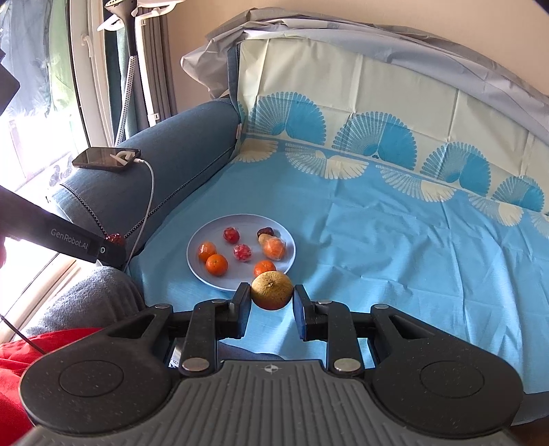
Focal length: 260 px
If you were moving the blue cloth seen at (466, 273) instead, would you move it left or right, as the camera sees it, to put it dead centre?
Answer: left
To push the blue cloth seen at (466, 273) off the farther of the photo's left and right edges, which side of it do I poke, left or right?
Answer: right
